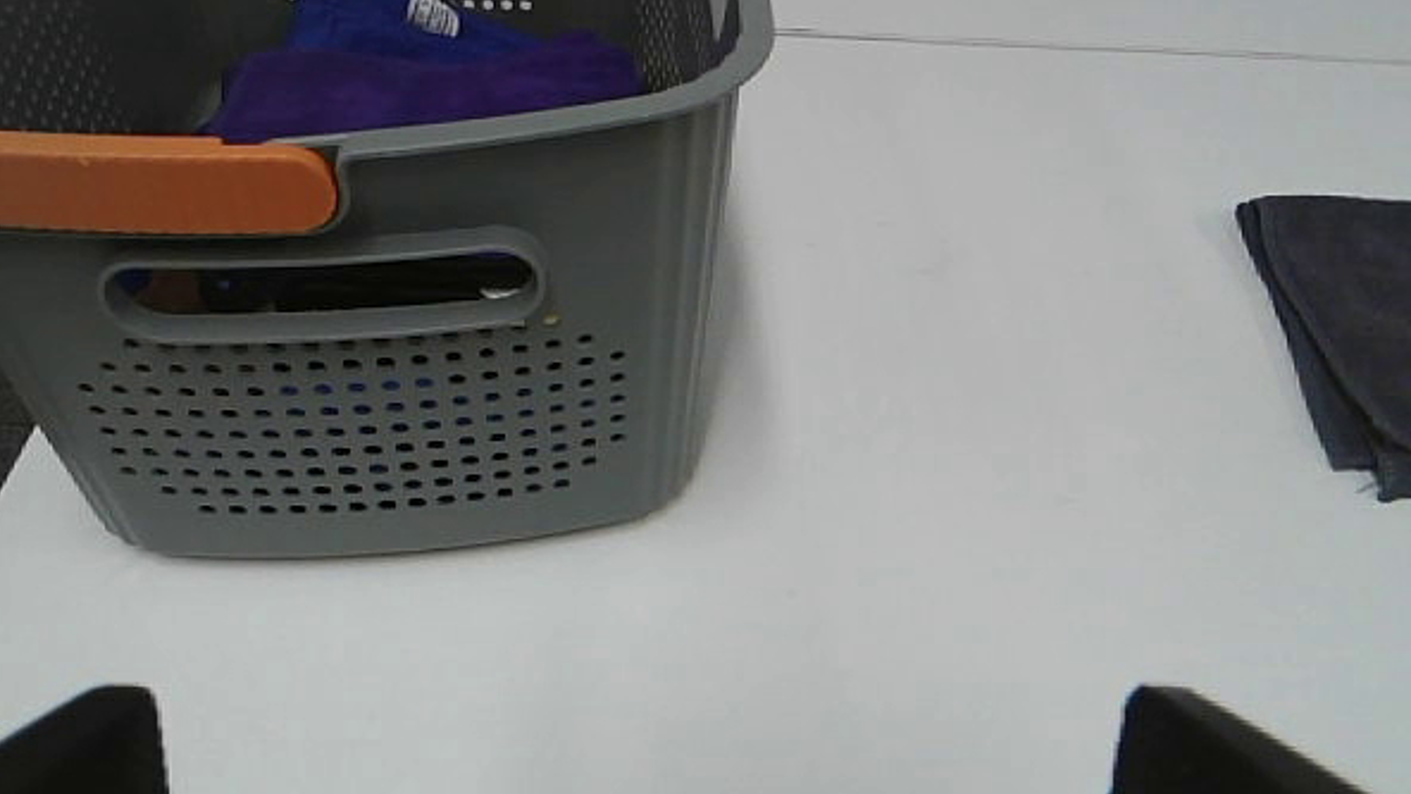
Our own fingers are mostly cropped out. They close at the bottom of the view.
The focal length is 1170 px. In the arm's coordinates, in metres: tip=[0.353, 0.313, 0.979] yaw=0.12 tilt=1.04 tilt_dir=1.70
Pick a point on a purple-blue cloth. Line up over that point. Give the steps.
Purple-blue cloth: pixel (353, 70)
Spot straight below the gripper: below the picture
Error right in the picture ≈ -0.121 m
Error up in the picture ≈ 0.387 m
Picture right, in the arm's axes = (cos(yaw), sin(yaw)) = (cos(0.12), sin(0.12)) = (0.993, 0.120)
Picture up, in the arm's axes = (-sin(yaw), cos(yaw)) = (-0.120, 0.993)
Move = error right * picture right + error up * picture up = -0.121 * (0.993, 0.120) + 0.387 * (-0.120, 0.993) = (-0.167, 0.370) m
Target = tip + move = (0.353, 0.313) + (-0.167, 0.370) = (0.186, 0.683) m
Length of the move = sqrt((-0.167)^2 + 0.370^2) = 0.406 m
Lined up before moving (within 0.02 m)? 0.406 >= 0.02, so no
